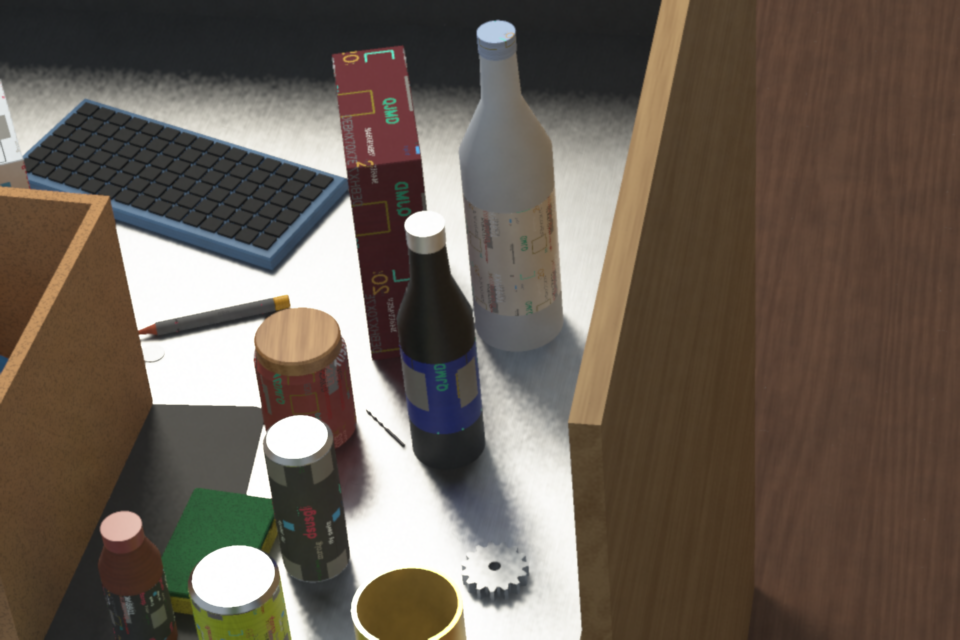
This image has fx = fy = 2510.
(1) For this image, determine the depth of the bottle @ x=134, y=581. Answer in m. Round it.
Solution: 1.8 meters.
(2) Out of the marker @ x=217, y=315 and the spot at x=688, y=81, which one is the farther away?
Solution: The marker @ x=217, y=315.
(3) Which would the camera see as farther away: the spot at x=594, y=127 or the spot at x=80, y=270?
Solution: The spot at x=594, y=127.
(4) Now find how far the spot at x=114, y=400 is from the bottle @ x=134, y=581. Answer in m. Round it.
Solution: 0.2 meters.
